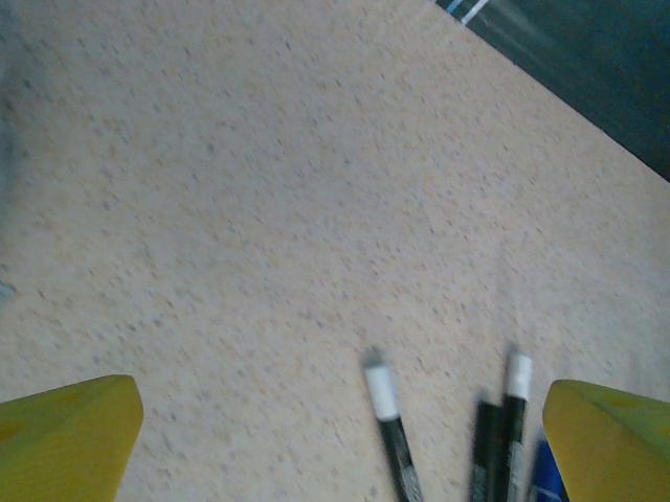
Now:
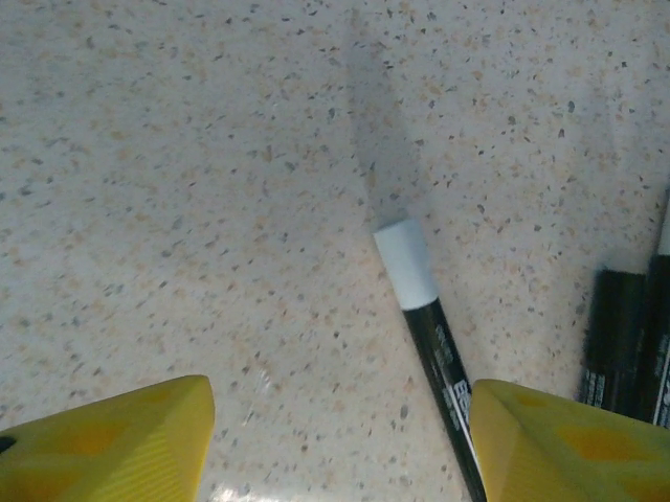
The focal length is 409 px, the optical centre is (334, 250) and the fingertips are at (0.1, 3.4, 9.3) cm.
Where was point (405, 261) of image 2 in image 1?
[384, 389]
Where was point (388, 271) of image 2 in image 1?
[372, 394]
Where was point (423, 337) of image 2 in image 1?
[389, 436]
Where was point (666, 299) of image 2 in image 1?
[511, 421]
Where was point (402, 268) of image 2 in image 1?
[382, 393]
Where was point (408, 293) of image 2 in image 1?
[384, 409]
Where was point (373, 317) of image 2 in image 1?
[359, 424]
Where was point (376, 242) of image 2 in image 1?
[366, 375]
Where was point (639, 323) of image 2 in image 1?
[499, 435]
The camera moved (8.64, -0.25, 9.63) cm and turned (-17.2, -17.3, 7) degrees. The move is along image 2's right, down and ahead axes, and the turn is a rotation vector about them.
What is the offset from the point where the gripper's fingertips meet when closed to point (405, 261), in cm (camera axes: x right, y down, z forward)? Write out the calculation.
Match in image 1: (384, 389)
Lens distortion: small
Without the rotation = (384, 389) rotated by (17.2, 17.3, -7) degrees = (523, 252)
Disparity in x = 523 - 405 = 118 px
Pixels from centre = 523 - 334 = 189 px
Depth = (focal length × move right - pixels from centre × move ahead) / disparity = (409 × 8.64 - 189 × 9.63) / 118 = (3533.76 - 1820.07) / 118 = 1713.69 / 118 = 14.5 cm
Right of the camera = (x - centre x) × depth / focal length = (405 - 334) × 14.5 / 409 = 2.5 cm
Down from the camera = (y - centre y) × depth / focal length = (261 - 250) × 14.5 / 409 = 0.4 cm
From the fingertips = (right, down, depth) - fingertips = (2.5, 0.4, 14.5) - (0.1, 3.4, 9.3) = (2.4, -3.0, 5.2) cm
If I closed now, would that point be between the fingertips? no
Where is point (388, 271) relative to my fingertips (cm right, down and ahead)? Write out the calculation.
Match in image 1: (372, 394)
Lens distortion: small
Without the rotation = (372, 394) rotated by (17.2, 17.3, -7) degrees = (509, 258)
Disparity in x = 509 - 388 = 121 px
Pixels from centre = 509 - 334 = 175 px
Depth = (focal length × move right - pixels from centre × move ahead) / disparity = (409 × 8.64 - 175 × 9.63) / 121 = (3533.76 - 1685.25) / 121 = 1848.51 / 121 = 15.3 cm
Right of the camera = (x - centre x) × depth / focal length = (388 - 334) × 15.3 / 409 = 2.0 cm
Down from the camera = (y - centre y) × depth / focal length = (271 - 250) × 15.3 / 409 = 0.8 cm
From the fingertips = (right, down, depth) - fingertips = (2.0, 0.8, 15.3) - (0.1, 3.4, 9.3) = (1.9, -2.6, 6.0) cm
If I closed now, would that point be between the fingertips? no
